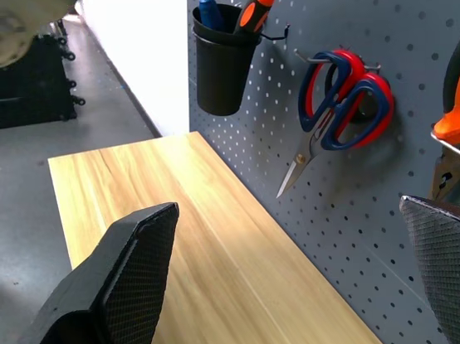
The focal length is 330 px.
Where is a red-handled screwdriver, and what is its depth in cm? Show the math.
Pixel: (255, 12)
Opposite edges: (242, 7), (266, 18)
Apparent size = sqrt((266 - 242)**2 + (18 - 7)**2) = 26 px
Physical size ~ 2.6 cm
Depth = focal length * physical size / apparent size = 330 * 2.6 / 26 = 33.0 cm
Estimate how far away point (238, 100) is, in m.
0.426
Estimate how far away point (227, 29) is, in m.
0.369
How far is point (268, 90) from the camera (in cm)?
44.5
